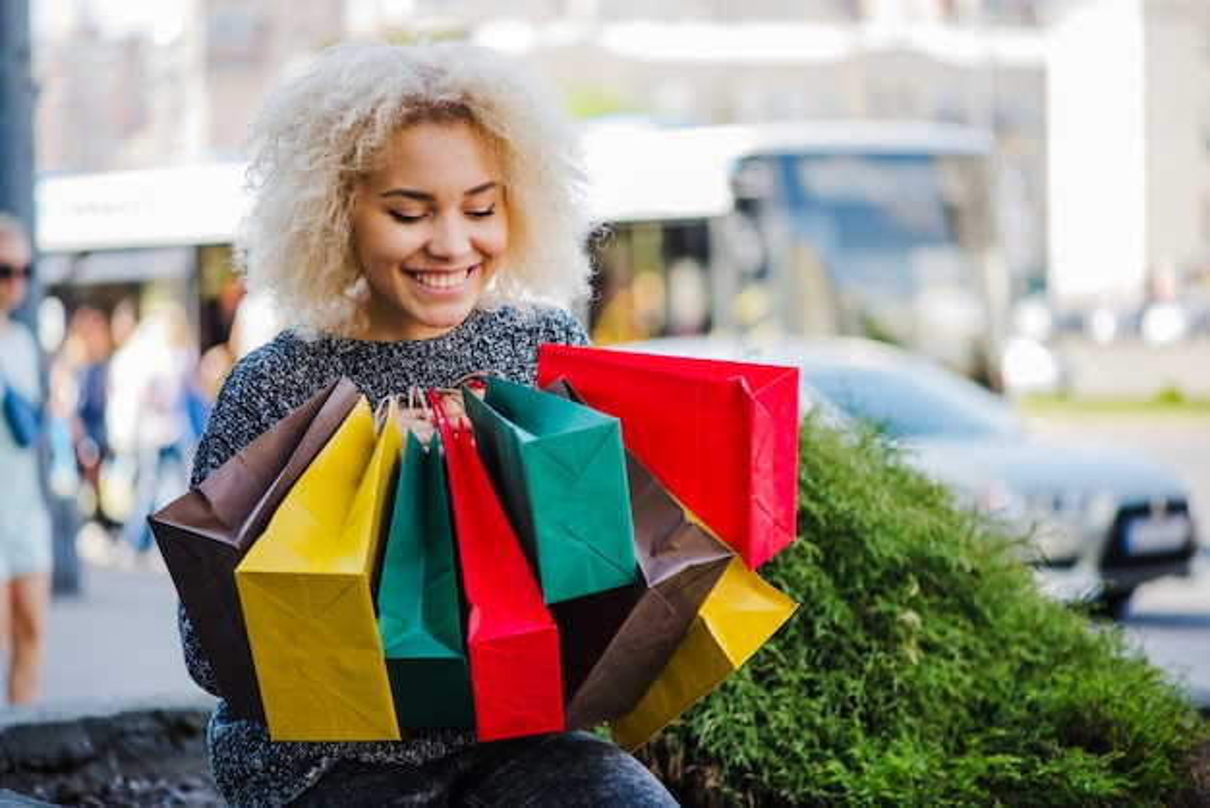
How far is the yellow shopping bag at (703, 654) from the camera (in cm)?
217.2
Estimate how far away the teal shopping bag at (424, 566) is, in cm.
207.4
